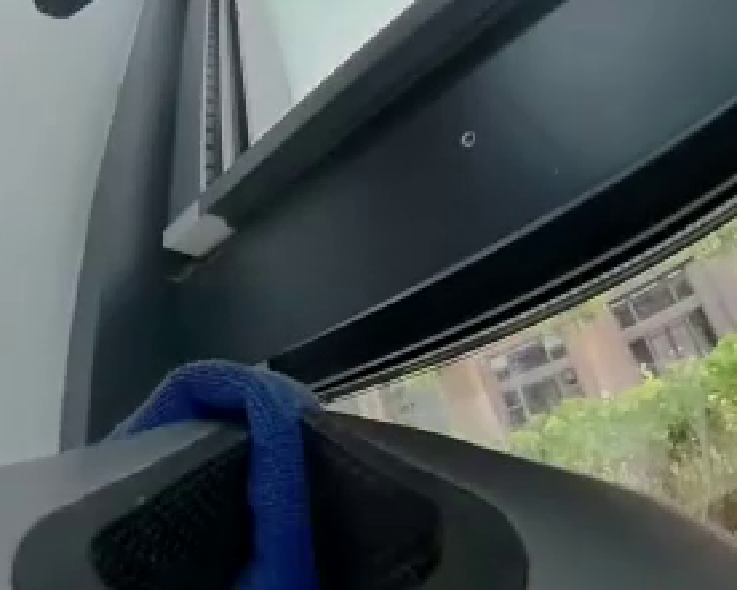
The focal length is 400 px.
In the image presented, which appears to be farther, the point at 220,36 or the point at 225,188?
the point at 220,36

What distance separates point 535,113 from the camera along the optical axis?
111 mm

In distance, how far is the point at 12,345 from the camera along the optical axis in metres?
0.153

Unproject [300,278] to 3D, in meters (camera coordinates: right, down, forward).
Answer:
(-0.026, -0.006, 0.156)

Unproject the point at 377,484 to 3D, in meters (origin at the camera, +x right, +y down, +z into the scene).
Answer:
(0.003, 0.041, 0.086)

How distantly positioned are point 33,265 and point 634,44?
0.920 ft

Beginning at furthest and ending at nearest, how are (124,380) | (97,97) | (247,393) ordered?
(97,97) → (124,380) → (247,393)

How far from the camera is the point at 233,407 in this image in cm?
10.1

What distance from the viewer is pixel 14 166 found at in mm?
177

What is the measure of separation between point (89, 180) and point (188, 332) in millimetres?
138

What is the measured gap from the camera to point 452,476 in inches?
3.14

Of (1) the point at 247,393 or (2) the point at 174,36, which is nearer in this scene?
(1) the point at 247,393

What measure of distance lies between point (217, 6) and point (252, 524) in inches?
14.75

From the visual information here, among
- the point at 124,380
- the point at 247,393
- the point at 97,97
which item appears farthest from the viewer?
the point at 97,97

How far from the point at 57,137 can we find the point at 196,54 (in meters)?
0.120

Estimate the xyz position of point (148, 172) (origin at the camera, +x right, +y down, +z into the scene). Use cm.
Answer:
(-12.9, -7.0, 20.5)

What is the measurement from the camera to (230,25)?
0.276 metres

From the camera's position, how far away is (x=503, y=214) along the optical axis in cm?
11.4

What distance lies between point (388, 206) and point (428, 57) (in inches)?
2.18

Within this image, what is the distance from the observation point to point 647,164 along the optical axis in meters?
0.094

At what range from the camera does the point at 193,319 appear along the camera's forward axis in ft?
0.633

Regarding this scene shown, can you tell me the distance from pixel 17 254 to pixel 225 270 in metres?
0.122

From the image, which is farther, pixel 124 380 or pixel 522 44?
pixel 124 380
